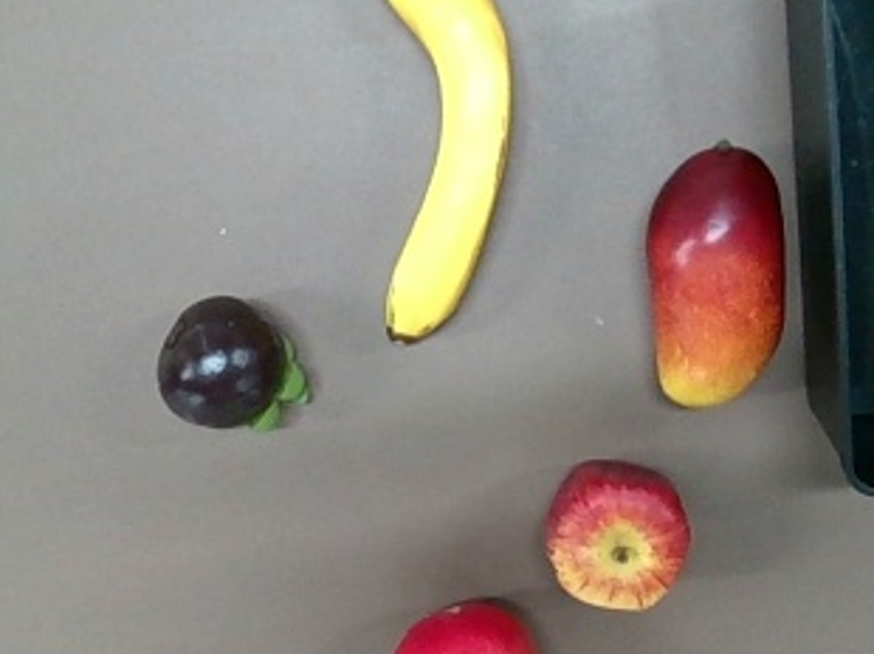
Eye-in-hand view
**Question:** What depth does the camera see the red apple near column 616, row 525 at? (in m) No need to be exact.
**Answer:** That's 0.49 m.

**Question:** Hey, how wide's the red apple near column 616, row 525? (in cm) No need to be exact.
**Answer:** Somewhere near 7 cm.

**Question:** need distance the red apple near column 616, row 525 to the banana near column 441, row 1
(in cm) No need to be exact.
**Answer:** It's about 25 cm.

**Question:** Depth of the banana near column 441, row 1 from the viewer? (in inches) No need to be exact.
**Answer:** About 20 in from the camera.

